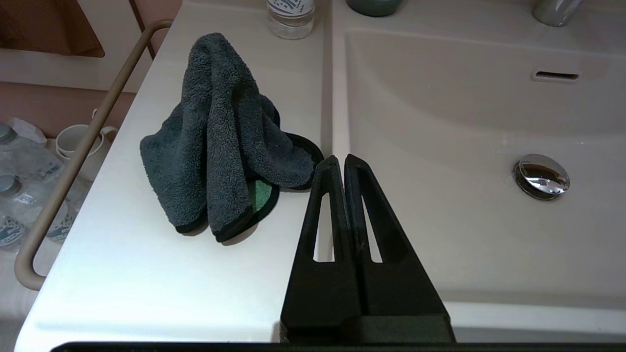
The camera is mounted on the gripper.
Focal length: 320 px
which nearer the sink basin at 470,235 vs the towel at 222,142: towel
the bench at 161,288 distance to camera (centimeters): 24.4
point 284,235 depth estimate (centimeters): 27.8
